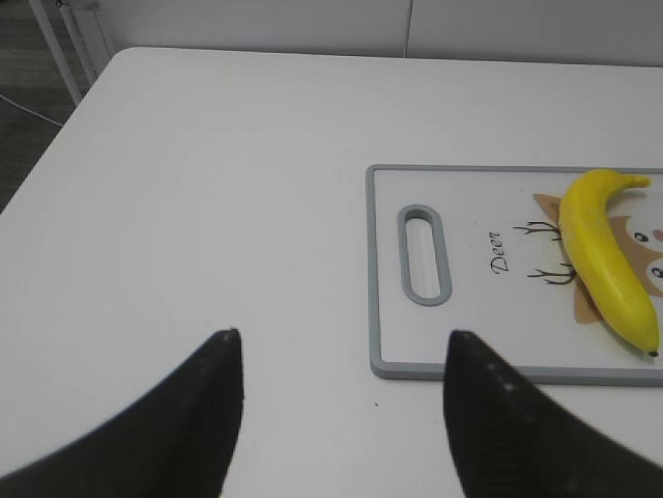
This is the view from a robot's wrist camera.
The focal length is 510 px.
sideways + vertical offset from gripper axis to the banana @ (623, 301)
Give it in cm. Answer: right by 20.8 centimeters, down by 10.6 centimeters
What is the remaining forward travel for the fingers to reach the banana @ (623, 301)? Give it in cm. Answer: 23.6 centimeters
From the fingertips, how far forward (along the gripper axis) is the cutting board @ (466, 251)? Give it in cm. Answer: 31.2 centimeters
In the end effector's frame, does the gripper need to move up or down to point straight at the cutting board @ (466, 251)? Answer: down
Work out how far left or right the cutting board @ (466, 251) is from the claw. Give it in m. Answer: right by 0.112 meters
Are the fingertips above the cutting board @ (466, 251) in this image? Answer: no
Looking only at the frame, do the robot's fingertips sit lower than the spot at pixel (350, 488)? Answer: no
